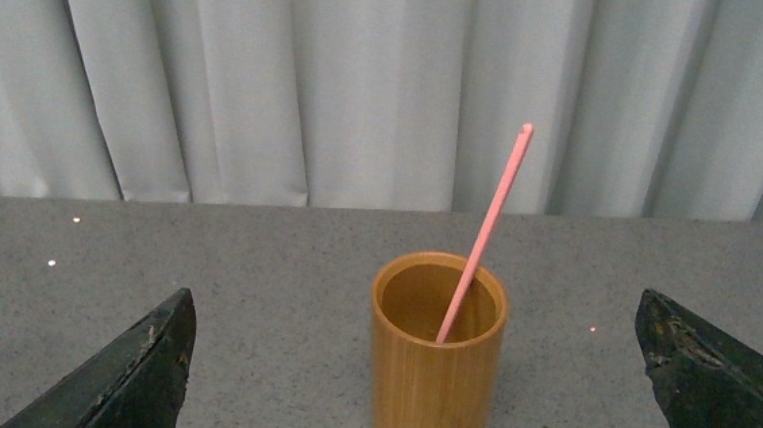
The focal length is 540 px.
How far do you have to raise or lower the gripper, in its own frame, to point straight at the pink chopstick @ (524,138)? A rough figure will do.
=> 3 inches down.
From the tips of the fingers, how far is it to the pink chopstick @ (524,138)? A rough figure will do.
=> 10 inches.
